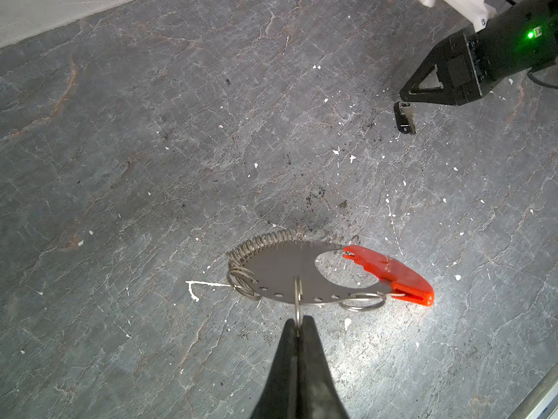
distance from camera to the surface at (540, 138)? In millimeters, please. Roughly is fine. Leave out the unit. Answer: 332
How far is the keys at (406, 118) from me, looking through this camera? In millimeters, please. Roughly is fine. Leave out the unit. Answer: 327
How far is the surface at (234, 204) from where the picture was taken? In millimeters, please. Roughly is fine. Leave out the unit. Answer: 303
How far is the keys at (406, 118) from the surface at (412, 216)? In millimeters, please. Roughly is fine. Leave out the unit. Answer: 138
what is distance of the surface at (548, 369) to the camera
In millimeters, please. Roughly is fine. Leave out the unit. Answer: 276
